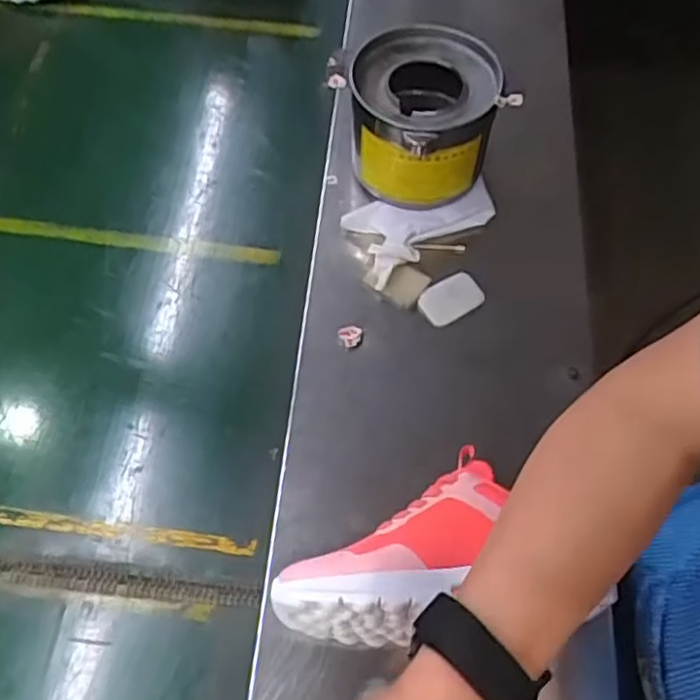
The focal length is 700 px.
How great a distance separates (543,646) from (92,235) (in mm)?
608

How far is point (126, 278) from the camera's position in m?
0.72

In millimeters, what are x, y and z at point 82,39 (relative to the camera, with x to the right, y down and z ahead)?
(-349, -404, 917)

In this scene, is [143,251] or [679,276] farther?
[679,276]

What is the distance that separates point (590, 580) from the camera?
0.33 metres

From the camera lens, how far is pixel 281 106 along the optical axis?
90.6cm

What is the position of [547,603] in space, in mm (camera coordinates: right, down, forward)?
(90, 115, 321)

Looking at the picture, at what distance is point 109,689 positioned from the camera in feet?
1.75

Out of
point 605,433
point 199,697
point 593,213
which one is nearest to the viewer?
point 605,433

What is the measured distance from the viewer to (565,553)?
32.8cm

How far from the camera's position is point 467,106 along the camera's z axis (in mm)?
639

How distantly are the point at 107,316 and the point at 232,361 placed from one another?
0.13 m

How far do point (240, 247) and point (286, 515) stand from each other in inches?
11.53

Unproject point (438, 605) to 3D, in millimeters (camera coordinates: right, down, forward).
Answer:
(42, 122, 336)

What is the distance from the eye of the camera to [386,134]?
64.7 cm

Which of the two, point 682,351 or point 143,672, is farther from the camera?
point 143,672

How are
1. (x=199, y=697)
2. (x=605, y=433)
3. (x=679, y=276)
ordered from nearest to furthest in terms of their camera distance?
(x=605, y=433) → (x=199, y=697) → (x=679, y=276)

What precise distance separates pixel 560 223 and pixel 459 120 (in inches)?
8.69

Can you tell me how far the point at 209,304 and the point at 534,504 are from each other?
45.0 cm

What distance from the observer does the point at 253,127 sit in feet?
2.85

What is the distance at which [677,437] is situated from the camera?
336 millimetres

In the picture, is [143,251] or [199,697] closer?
[199,697]

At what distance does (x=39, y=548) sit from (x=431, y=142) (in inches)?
18.81
